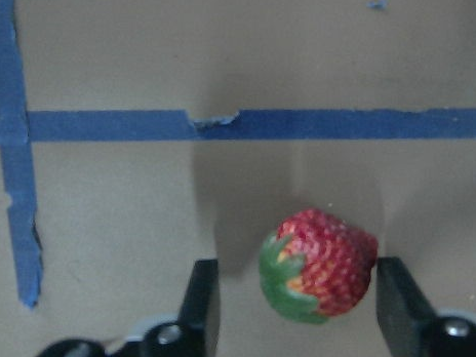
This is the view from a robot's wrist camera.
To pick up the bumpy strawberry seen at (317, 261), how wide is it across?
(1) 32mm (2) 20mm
1
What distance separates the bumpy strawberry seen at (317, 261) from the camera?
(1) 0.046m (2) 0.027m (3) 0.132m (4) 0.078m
3
